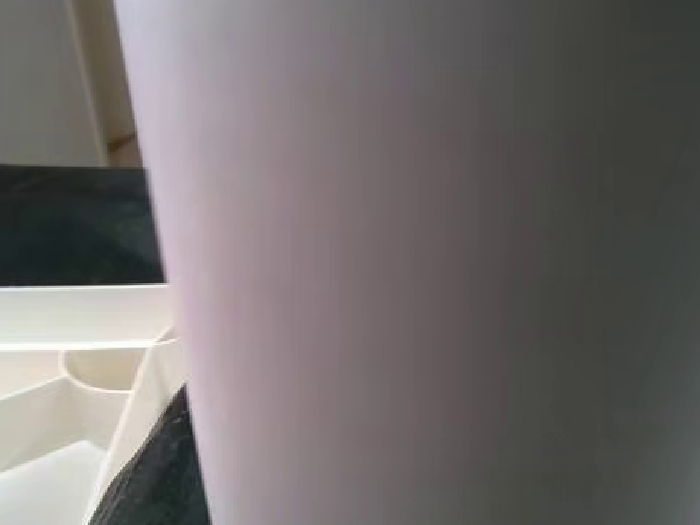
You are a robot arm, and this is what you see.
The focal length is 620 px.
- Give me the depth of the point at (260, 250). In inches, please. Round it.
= 2
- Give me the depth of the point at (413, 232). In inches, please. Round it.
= 2
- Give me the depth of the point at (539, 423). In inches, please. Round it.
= 2
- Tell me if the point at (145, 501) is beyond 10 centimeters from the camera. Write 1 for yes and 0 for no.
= 0
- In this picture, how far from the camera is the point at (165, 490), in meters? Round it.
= 0.06
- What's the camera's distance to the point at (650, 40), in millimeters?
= 41
